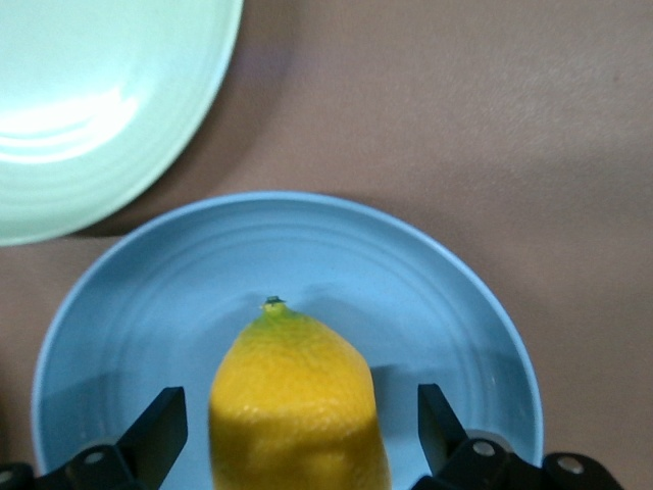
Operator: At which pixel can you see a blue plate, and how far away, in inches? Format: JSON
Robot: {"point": [408, 296], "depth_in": 6}
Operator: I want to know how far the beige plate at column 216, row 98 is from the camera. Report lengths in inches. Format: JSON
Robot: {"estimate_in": null}
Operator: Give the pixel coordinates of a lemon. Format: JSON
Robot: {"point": [297, 398]}
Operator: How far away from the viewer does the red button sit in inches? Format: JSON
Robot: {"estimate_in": null}
